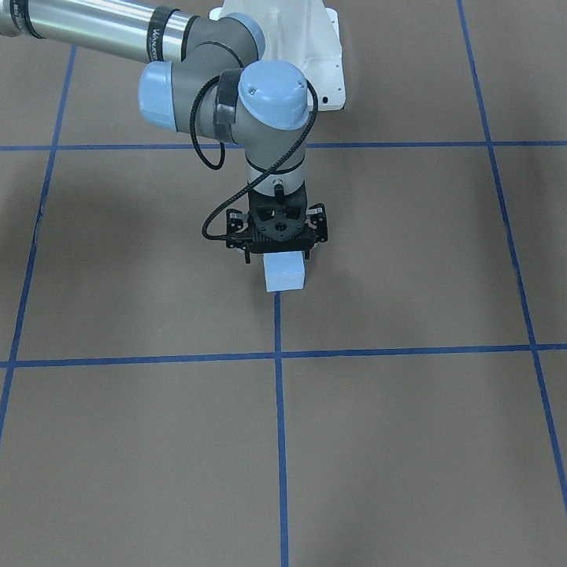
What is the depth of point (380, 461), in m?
0.78
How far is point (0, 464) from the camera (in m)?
0.75
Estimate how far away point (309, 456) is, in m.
0.78
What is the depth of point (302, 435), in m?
0.78
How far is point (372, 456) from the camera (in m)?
0.78
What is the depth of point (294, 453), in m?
0.78
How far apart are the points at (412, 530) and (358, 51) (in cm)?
89.2
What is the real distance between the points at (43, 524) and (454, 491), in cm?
56.0
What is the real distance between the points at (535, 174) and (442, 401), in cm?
47.5
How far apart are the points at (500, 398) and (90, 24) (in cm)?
77.2
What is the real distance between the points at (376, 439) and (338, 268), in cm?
28.0
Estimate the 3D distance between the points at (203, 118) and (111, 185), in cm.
40.0
